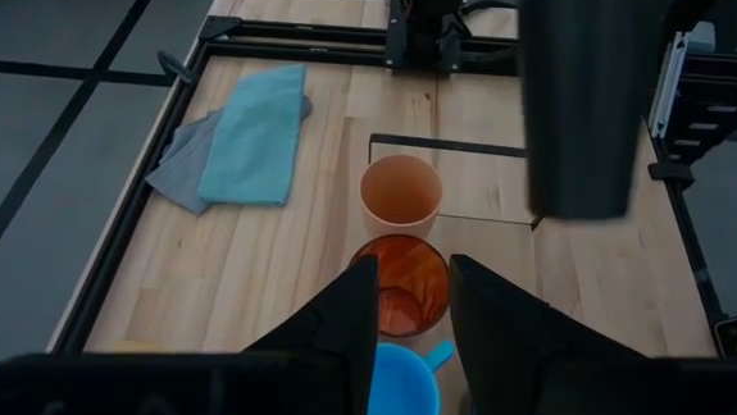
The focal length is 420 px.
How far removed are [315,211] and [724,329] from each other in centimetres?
50.6

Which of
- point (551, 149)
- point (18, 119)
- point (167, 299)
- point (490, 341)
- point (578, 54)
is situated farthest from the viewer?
point (18, 119)

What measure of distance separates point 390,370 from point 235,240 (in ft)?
0.947

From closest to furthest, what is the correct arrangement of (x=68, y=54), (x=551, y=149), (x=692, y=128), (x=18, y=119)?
(x=551, y=149), (x=692, y=128), (x=18, y=119), (x=68, y=54)

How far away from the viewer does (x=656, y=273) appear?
0.513m

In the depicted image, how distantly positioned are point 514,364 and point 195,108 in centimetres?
68.7

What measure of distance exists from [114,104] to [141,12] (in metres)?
0.657

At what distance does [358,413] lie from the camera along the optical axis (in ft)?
0.242

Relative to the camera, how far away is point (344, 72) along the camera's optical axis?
70.0 cm

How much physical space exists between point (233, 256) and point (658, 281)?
0.538 meters

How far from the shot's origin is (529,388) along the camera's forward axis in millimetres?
62

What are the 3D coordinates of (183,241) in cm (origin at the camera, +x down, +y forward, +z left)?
(4.4, 54.2, 23.8)

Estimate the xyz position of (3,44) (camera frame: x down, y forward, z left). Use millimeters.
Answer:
(-798, 2070, 1781)

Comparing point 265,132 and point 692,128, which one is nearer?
point 265,132

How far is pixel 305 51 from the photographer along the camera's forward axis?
0.708m

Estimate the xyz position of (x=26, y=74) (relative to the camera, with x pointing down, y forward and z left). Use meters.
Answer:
(-0.616, 1.959, 1.585)

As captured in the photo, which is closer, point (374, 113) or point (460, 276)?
point (460, 276)

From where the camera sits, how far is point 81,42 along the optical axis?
81.68 inches

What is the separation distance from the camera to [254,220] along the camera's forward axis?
1.826 feet

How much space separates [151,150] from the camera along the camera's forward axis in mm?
601

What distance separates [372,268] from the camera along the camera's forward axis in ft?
0.311

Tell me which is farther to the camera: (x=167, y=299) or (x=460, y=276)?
(x=167, y=299)

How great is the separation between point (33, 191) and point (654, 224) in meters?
2.000
